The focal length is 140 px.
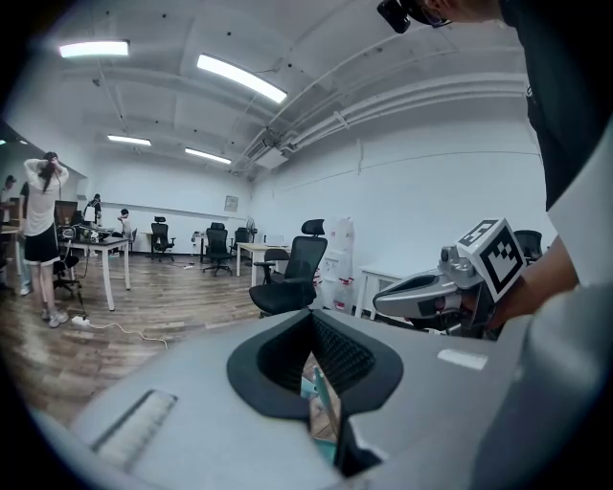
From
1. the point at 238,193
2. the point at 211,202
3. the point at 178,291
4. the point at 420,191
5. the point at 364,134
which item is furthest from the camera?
the point at 238,193

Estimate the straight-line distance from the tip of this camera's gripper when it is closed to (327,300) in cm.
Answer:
196.1

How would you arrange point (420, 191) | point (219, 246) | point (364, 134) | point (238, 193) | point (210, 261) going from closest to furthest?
1. point (420, 191)
2. point (364, 134)
3. point (219, 246)
4. point (210, 261)
5. point (238, 193)

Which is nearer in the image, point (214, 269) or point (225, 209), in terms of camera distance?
point (214, 269)

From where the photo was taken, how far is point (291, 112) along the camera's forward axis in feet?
7.312

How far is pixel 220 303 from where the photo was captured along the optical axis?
5.381ft

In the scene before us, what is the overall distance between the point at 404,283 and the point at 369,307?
6.121 ft

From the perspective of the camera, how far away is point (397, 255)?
1.554 m

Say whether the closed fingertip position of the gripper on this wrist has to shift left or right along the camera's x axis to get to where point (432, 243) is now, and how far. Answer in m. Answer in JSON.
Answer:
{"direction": "right", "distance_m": 1.355}

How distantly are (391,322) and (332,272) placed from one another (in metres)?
1.006

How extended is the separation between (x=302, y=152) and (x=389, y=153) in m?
1.987

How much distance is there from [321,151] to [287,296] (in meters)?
2.644

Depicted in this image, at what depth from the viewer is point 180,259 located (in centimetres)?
328.1

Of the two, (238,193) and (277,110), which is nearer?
(277,110)

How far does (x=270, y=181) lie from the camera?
386.9 cm

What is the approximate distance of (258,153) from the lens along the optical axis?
9.398ft

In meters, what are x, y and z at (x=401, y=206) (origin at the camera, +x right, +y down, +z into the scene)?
(1.144, -0.440, 1.519)

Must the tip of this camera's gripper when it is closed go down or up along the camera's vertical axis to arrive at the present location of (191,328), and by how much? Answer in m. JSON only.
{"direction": "down", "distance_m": 0.775}

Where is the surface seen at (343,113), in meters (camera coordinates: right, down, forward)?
(0.481, -1.706, 1.476)

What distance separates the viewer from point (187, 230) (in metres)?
3.664

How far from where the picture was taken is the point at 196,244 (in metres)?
3.896

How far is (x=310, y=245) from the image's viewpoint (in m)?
1.441

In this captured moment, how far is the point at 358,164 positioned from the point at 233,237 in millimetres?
4450

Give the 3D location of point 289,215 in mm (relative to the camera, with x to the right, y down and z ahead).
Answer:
(-372, -588, 3079)

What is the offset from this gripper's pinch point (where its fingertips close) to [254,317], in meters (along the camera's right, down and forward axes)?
(-0.615, 0.813, 1.387)

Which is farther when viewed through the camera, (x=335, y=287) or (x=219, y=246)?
(x=219, y=246)

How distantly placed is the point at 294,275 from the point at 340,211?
1.273 m
